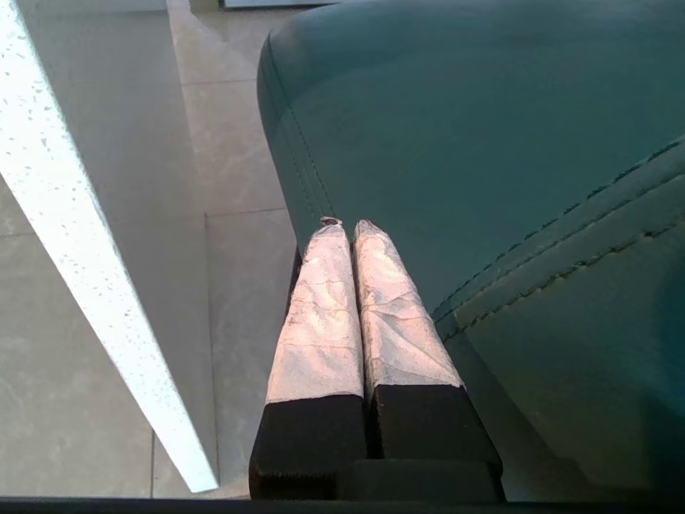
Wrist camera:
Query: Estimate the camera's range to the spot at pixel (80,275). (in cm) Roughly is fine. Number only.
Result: 29
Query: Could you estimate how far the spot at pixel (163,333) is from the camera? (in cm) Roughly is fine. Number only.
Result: 42
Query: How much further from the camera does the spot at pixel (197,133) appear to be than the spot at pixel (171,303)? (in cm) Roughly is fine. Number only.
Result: 83
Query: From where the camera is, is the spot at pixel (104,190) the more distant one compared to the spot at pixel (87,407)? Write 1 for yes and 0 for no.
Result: 0
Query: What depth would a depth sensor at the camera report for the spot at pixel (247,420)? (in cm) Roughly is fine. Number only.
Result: 78
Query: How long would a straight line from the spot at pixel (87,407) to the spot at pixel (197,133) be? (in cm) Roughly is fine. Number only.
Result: 83
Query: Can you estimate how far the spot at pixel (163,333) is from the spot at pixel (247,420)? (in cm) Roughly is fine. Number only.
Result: 41
